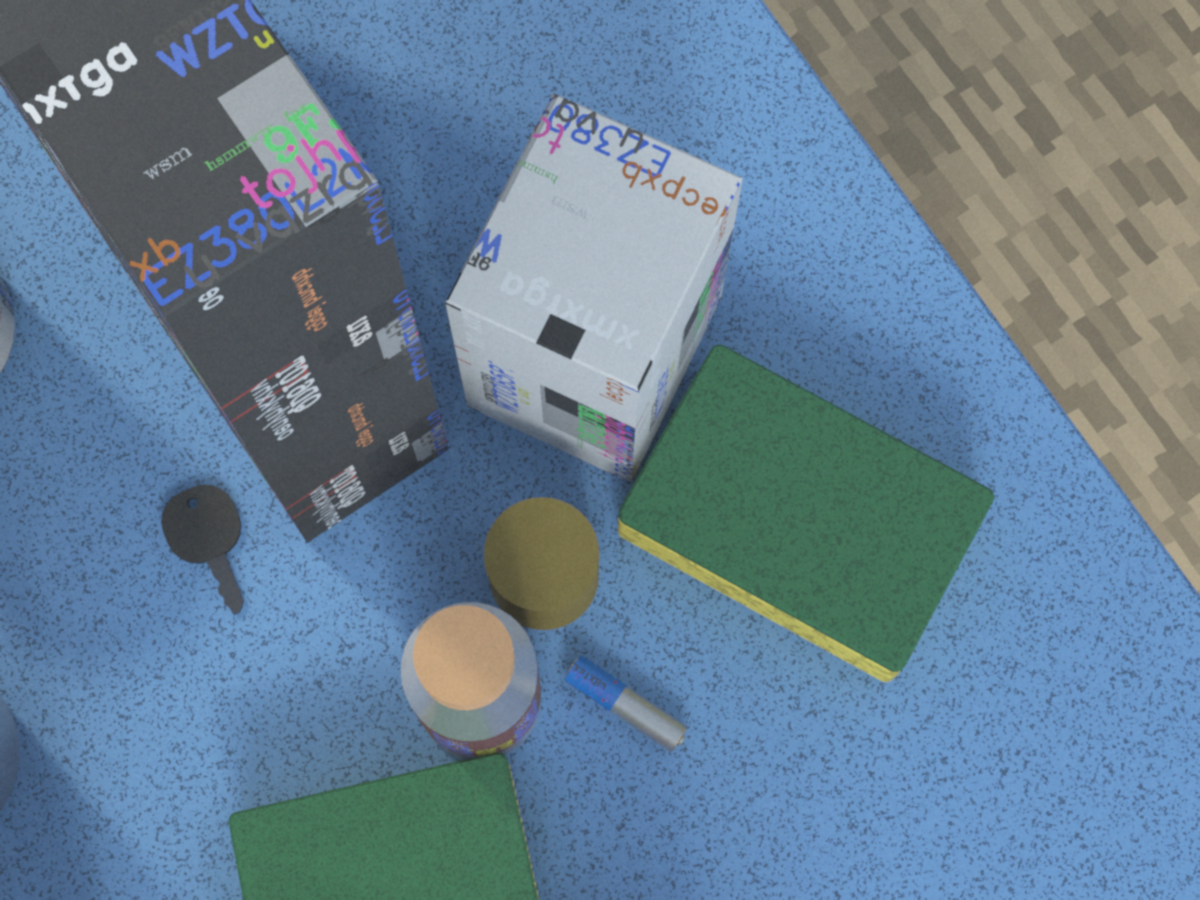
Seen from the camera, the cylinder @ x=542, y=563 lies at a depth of 76.3 centimeters.
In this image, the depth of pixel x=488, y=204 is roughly 83.5 centimeters.
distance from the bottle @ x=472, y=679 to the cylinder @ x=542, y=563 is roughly 8.0 centimeters
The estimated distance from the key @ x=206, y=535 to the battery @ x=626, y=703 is 15.7 centimeters.
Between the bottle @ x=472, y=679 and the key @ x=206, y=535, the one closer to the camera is the bottle.
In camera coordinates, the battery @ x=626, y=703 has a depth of 78.3 centimeters.
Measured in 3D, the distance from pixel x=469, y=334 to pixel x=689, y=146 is 16.0 centimeters.
